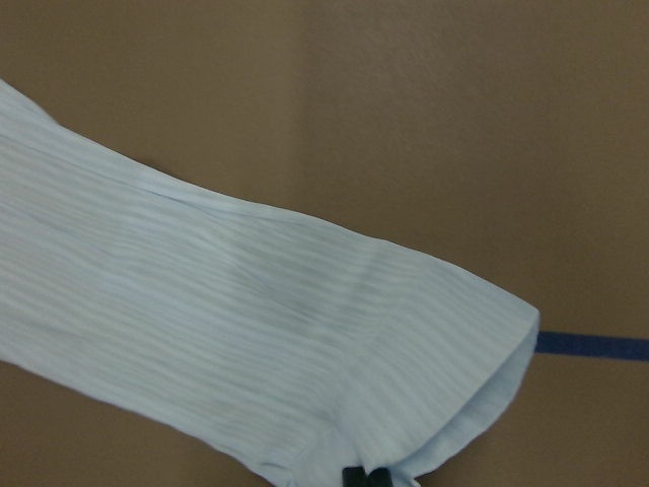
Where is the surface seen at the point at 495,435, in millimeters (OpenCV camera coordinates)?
(85, 97, 234)

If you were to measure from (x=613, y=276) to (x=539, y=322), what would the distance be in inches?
1.66

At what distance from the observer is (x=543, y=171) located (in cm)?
24.1

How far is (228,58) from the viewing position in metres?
0.268

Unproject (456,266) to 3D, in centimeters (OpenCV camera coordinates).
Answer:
(6.7, 1.2, 24.0)

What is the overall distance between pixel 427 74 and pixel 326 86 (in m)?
0.055

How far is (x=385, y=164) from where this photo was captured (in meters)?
0.252

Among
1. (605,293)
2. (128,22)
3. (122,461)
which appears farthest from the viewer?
(128,22)

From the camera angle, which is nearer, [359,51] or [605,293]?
[605,293]

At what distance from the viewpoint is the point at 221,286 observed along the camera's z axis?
0.811 ft

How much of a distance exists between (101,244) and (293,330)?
4.57 inches

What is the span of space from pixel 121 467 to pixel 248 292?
0.119 metres

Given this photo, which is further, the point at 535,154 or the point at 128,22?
the point at 128,22

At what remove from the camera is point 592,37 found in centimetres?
24.4

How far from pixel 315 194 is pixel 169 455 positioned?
160mm

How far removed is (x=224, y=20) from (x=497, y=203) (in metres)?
0.185

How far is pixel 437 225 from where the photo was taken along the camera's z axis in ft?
0.802

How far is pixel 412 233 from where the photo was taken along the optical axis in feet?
0.805

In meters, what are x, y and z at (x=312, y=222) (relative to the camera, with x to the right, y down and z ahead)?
(-0.007, -0.010, 0.246)

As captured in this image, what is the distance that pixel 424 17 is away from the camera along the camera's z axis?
0.258 m

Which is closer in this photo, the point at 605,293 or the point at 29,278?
the point at 605,293

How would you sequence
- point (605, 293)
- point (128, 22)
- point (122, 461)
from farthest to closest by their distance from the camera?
point (128, 22) > point (122, 461) > point (605, 293)

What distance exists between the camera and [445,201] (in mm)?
245
